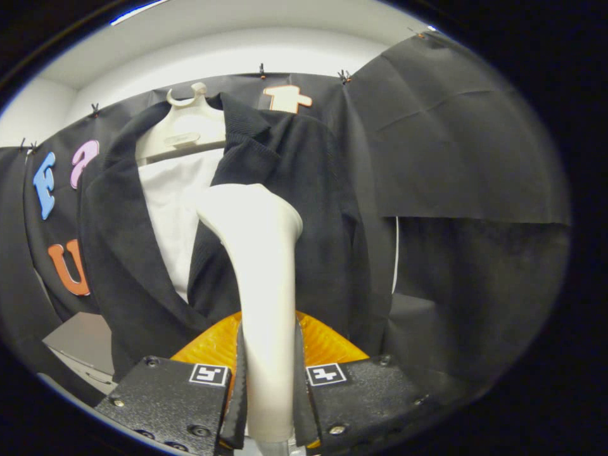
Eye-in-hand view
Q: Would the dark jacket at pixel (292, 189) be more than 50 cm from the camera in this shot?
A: nope
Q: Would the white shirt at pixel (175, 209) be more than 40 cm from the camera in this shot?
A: nope
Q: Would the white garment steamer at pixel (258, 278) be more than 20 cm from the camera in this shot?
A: nope
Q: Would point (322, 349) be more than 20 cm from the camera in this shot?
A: nope
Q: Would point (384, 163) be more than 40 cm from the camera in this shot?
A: yep
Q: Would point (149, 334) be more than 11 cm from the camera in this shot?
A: yep
